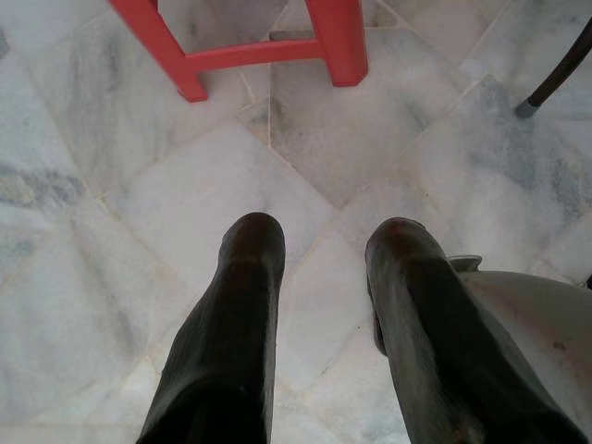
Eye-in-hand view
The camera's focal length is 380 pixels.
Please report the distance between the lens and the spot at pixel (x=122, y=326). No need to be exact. The spot at pixel (x=122, y=326) is at a depth of 70 centimetres.
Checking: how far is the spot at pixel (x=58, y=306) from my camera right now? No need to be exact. The spot at pixel (x=58, y=306) sits 72 centimetres from the camera.
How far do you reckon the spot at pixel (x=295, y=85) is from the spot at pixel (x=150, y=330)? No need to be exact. The straight-line distance between the spot at pixel (x=295, y=85) and the spot at pixel (x=150, y=330) is 52 centimetres.
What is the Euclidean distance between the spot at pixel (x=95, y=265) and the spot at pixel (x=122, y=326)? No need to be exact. Taking depth into account, the spot at pixel (x=95, y=265) and the spot at pixel (x=122, y=326) are 13 centimetres apart.
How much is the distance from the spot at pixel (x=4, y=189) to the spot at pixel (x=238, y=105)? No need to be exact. The distance from the spot at pixel (x=4, y=189) to the spot at pixel (x=238, y=105) is 51 centimetres.
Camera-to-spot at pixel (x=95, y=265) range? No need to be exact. The spot at pixel (x=95, y=265) sits 71 centimetres from the camera.
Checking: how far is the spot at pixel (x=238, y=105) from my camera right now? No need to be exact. From where the picture was taken, the spot at pixel (x=238, y=105) is about 67 centimetres away.
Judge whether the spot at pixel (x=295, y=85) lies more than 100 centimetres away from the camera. no
